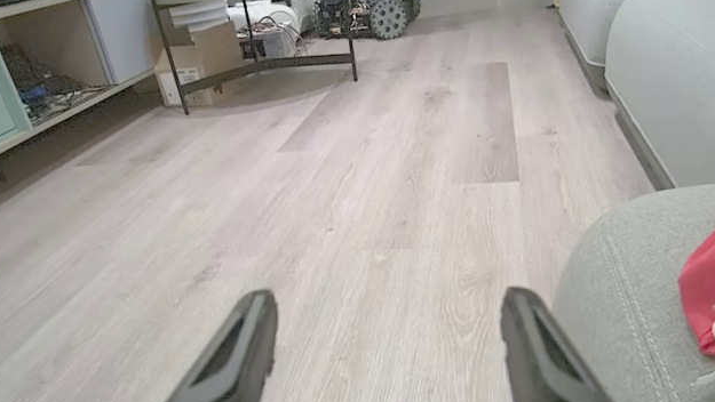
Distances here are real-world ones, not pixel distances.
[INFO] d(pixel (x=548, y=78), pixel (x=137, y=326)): 61.9 in
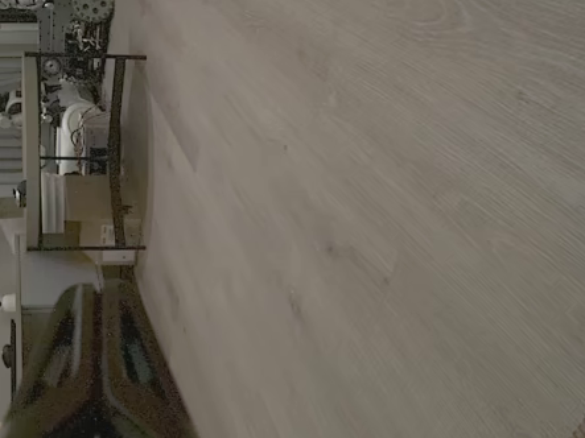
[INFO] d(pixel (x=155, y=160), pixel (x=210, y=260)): 26.2 in
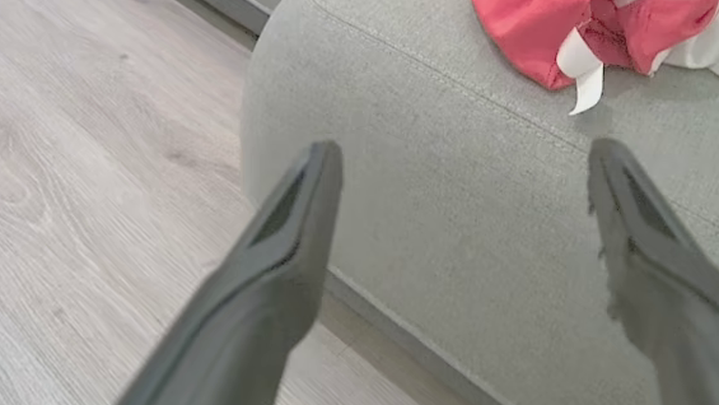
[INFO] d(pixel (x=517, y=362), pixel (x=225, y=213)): 16.1 in
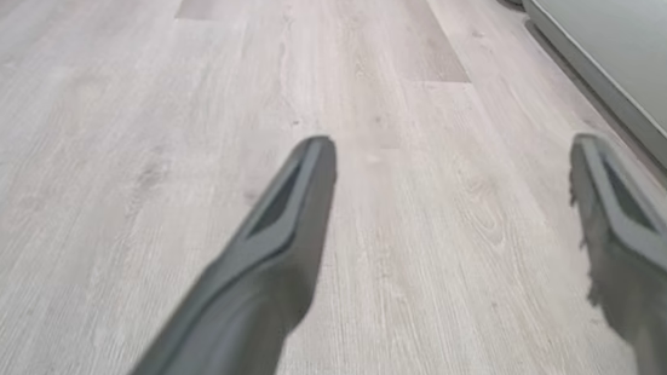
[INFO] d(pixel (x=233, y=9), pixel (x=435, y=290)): 42.7 in
